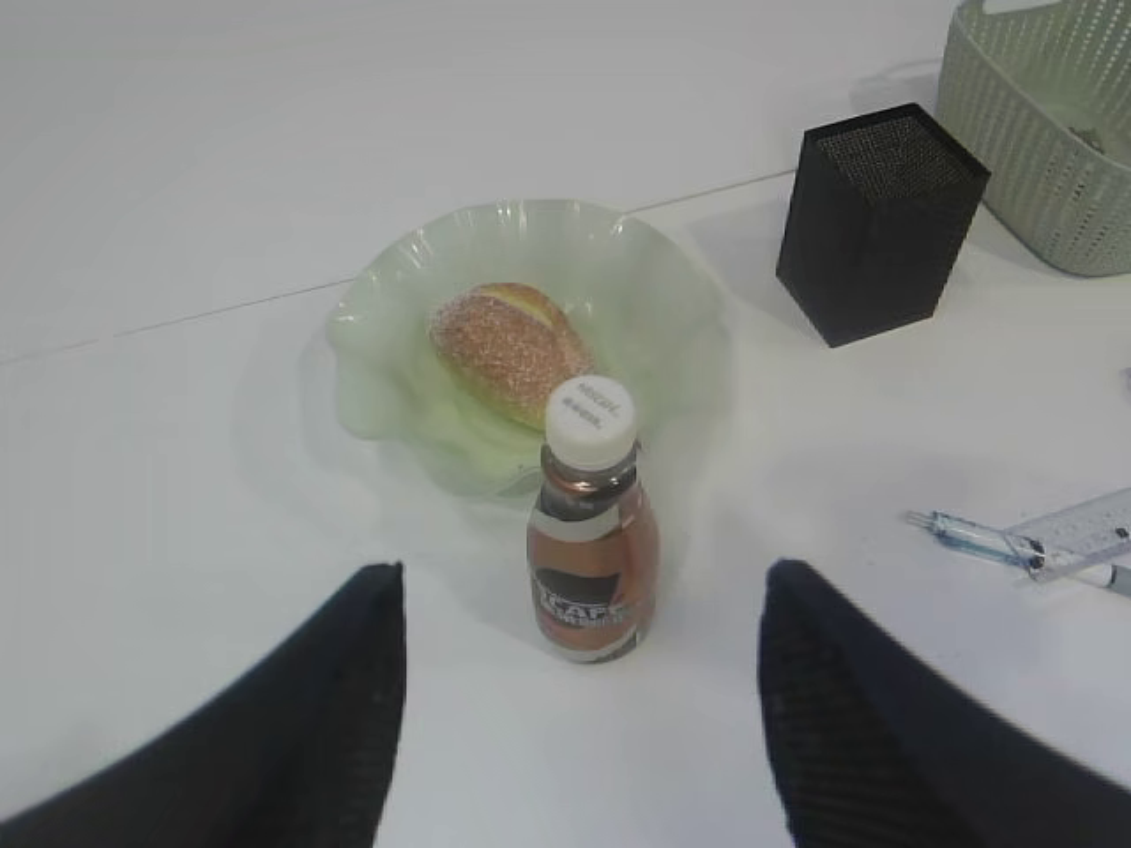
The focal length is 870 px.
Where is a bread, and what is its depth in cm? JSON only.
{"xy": [500, 336], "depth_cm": 45.7}
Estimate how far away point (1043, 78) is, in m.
0.657
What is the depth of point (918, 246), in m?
0.477
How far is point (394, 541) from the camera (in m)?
0.455
